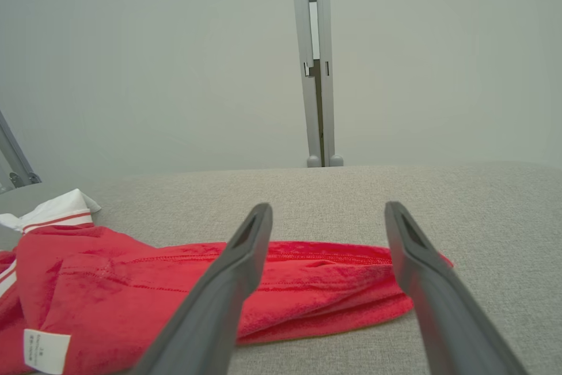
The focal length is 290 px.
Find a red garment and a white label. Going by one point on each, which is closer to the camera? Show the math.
Red garment: pixel (101, 287), depth: about 21.6 cm
White label: pixel (45, 345), depth: about 18.7 cm
Comparison: 18.7 < 21.6
Closer to the camera: white label
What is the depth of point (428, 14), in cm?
66.9
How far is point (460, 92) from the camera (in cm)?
74.7
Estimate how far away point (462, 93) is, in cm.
74.7
